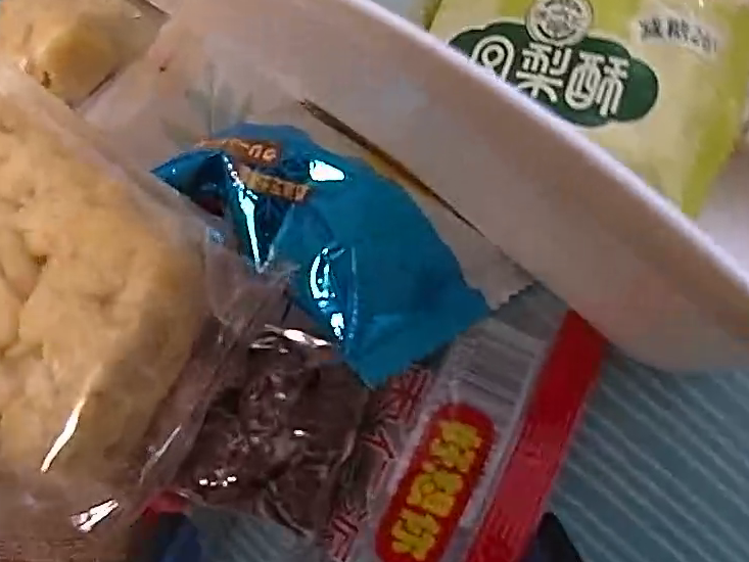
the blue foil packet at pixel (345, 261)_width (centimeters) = 2.6
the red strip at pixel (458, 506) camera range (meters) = 0.112
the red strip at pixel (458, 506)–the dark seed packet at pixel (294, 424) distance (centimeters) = 3.5
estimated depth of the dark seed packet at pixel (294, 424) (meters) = 0.121
